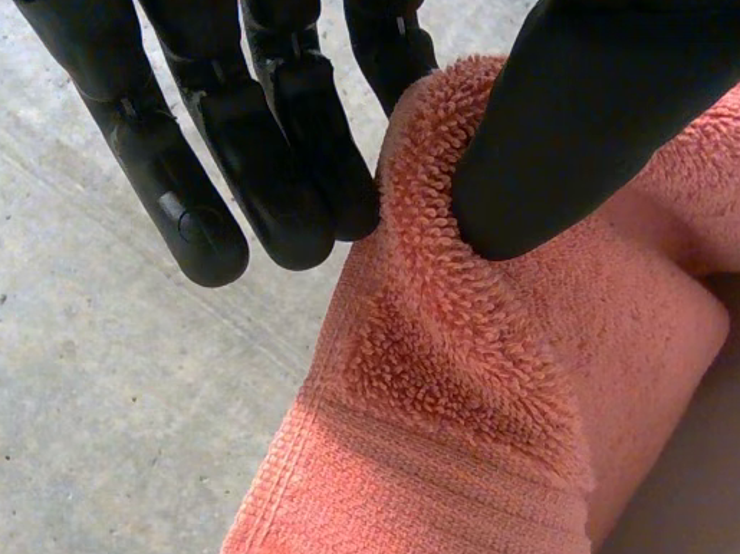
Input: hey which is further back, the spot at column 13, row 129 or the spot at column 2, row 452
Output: spot at column 13, row 129
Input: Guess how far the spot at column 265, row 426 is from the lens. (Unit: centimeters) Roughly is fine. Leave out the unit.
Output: 61
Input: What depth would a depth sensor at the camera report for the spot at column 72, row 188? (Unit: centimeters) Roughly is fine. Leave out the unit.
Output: 63
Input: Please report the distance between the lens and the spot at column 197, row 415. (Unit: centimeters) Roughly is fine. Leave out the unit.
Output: 60
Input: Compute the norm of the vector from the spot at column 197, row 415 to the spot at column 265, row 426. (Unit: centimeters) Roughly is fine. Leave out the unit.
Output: 7
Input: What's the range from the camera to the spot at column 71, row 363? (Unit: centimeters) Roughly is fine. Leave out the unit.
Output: 58
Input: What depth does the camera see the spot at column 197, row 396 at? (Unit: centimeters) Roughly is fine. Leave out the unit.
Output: 60
